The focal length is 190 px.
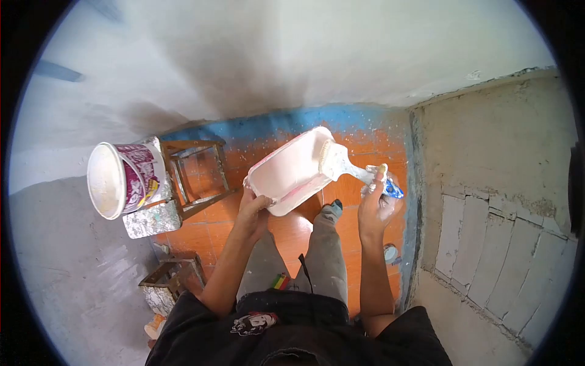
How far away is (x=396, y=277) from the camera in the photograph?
4.596 ft

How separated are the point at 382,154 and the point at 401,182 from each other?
10.73 inches

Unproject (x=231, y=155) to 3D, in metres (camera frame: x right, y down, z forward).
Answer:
(-0.412, -0.216, 1.116)

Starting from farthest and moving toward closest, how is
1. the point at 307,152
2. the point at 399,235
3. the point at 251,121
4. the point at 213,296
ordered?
the point at 399,235 > the point at 251,121 > the point at 307,152 > the point at 213,296

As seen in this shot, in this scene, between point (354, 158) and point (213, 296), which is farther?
point (354, 158)

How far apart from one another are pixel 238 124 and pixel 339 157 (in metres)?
1.00

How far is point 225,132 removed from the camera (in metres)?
1.13

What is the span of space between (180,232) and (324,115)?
1.34m

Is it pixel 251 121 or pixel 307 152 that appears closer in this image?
pixel 307 152

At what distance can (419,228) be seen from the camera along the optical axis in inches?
51.00

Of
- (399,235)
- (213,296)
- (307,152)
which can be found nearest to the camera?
(213,296)

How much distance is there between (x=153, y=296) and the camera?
788 millimetres

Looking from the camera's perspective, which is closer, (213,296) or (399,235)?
(213,296)

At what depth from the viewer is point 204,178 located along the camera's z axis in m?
1.16

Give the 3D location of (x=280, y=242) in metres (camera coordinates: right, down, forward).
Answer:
(-0.116, 0.375, 1.302)

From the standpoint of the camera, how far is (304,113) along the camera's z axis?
1146 millimetres

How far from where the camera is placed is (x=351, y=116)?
1.16 metres

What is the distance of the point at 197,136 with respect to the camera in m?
1.16

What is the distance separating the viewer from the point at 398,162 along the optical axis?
1226 millimetres

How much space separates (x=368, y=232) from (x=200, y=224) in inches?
48.37

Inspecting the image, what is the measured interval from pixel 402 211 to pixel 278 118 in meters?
1.13

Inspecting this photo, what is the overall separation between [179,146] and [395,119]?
4.458 feet

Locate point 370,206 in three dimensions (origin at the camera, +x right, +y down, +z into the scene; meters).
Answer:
(0.116, 0.026, 0.279)
